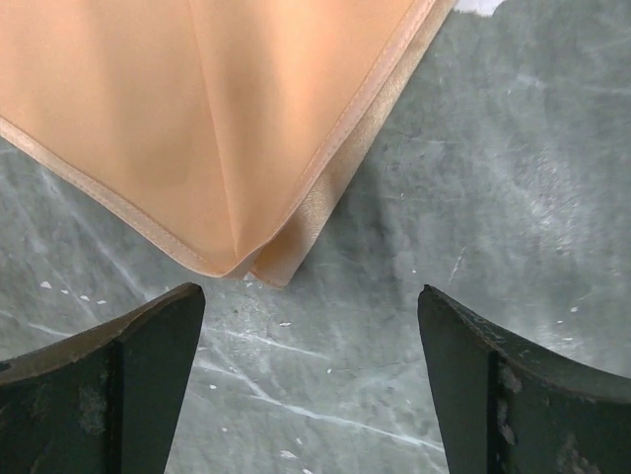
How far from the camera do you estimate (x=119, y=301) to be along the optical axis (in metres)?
0.205

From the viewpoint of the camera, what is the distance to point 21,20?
0.608 feet

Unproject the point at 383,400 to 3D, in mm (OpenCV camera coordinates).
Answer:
(31, 75, 193)

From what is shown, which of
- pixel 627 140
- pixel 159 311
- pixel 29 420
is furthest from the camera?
pixel 627 140

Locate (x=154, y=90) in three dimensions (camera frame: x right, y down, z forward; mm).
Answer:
(-68, -62, 182)

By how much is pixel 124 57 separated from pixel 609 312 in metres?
0.228

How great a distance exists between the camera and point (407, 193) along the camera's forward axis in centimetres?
17.4

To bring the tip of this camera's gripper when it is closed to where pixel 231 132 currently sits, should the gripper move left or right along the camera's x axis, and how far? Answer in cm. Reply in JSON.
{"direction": "left", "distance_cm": 3.3}

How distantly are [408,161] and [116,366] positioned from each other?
5.04 inches

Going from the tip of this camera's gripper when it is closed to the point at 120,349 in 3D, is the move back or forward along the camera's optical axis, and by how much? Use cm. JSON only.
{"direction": "back", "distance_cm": 5.9}

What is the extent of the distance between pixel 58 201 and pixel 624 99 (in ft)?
0.794

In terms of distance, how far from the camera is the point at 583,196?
16.3 centimetres

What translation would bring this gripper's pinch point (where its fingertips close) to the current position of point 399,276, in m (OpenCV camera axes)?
(0.038, -0.001, 0.032)

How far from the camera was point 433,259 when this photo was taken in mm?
177

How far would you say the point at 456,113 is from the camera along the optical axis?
6.51 inches

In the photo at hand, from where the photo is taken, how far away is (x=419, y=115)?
16.8cm

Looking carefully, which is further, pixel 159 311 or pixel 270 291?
pixel 270 291

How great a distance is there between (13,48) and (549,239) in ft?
0.796

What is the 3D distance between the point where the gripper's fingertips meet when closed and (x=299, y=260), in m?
0.038

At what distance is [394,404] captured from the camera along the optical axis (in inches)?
7.58

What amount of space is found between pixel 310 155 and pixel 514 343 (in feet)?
0.369

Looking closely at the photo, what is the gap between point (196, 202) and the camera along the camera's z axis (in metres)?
0.188

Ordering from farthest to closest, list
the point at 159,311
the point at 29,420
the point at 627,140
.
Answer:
the point at 627,140 → the point at 159,311 → the point at 29,420

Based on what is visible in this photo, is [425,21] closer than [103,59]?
Yes

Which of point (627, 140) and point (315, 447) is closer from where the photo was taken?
point (627, 140)

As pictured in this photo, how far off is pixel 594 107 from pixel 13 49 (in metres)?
0.242

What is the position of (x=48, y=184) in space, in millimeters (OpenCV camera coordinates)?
(-123, -24, 199)
